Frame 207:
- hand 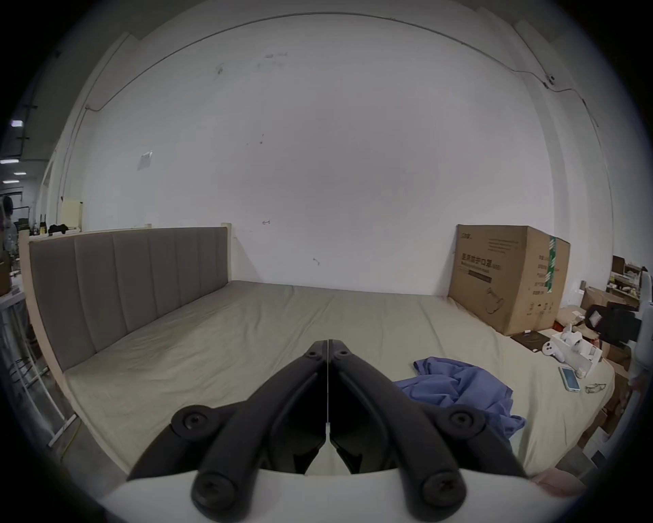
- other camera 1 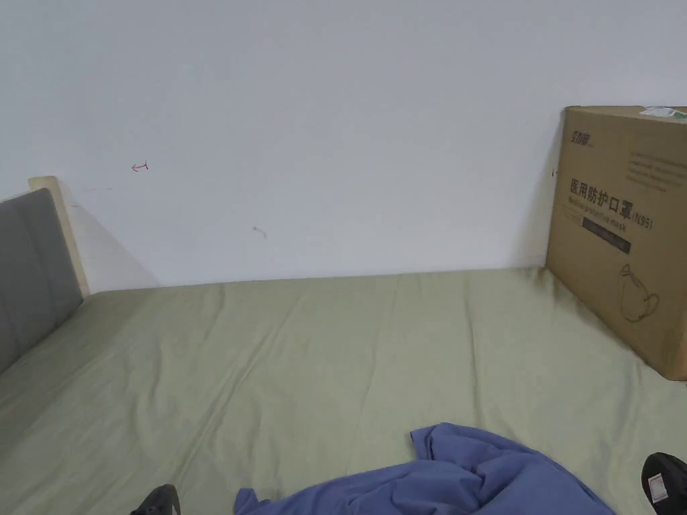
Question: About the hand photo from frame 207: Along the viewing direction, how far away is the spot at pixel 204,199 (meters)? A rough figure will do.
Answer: 1.17 m.

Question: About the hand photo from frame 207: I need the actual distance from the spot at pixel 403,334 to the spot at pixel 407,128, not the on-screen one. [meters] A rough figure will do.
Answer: 1.25 m.

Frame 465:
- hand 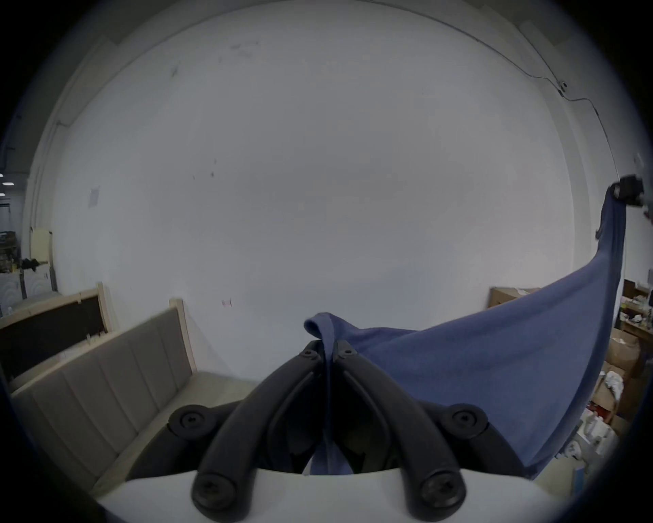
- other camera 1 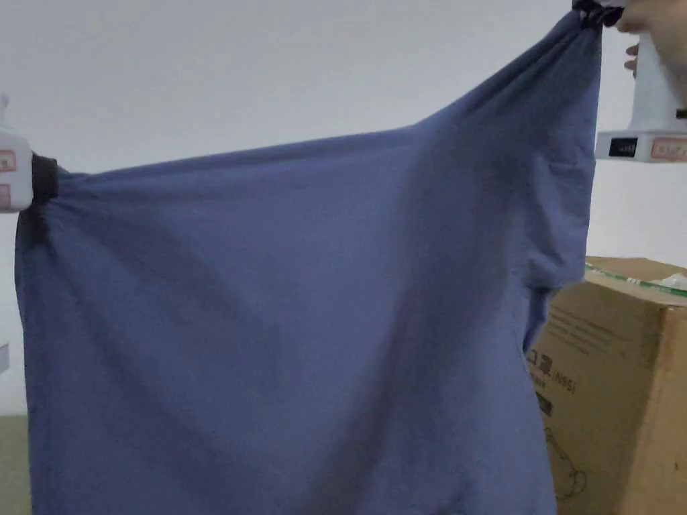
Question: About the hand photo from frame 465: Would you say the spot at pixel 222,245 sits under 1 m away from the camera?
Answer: Yep.

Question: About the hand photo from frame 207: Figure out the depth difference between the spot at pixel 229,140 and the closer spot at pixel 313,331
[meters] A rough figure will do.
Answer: 0.42 m.

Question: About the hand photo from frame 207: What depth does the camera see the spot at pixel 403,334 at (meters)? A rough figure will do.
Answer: 0.67 m.

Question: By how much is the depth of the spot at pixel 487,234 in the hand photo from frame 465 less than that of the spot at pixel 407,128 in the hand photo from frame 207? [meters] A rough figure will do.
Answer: 0.31 m.

